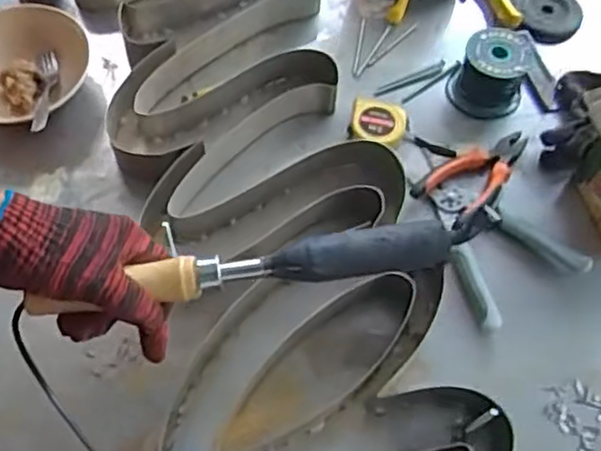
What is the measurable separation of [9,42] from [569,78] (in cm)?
65.2

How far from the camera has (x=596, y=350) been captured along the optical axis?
2.178 ft

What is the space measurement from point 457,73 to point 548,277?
25.9 cm

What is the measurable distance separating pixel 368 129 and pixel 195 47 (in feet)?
0.74

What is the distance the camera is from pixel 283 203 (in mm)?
730

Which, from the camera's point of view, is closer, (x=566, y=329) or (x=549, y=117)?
(x=566, y=329)

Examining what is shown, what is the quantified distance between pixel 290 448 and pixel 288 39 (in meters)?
0.48

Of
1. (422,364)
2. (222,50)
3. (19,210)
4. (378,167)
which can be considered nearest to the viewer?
(19,210)

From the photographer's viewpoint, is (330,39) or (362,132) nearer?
(362,132)

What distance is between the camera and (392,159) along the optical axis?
2.342 feet

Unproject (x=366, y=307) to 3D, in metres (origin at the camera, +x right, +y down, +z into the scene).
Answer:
(0.062, 0.077, 0.671)

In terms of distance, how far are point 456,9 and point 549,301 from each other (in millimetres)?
394

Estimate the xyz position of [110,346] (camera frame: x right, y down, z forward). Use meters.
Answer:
(-0.179, 0.112, 0.638)

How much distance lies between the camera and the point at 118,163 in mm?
707

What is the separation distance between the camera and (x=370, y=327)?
2.176 ft

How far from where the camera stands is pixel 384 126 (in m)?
0.74

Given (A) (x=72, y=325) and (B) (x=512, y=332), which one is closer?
(A) (x=72, y=325)

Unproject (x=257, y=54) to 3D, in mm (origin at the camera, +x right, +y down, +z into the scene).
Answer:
(-54, -215, 827)

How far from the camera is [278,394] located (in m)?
0.63

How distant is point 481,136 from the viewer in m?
0.77

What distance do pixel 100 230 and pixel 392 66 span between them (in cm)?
47.6

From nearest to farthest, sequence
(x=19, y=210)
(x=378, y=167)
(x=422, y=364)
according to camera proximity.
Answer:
(x=19, y=210) → (x=422, y=364) → (x=378, y=167)

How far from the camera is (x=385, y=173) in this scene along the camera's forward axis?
2.382 feet
